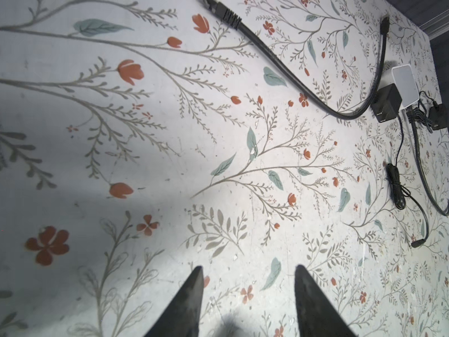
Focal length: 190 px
- How big is the sideways gap from the hand to the black power adapter block seen at x=386, y=104, and which way (millimetres)? No need to be exact.
- Right: 218 mm
- How far is the black power adapter block seen at x=386, y=104 from me, looking through this camera (millimetres)? No need to be exact.
- 294 mm
- End effector frame, image vertical: up or down toward the black power adapter block seen at x=386, y=104?
- Up
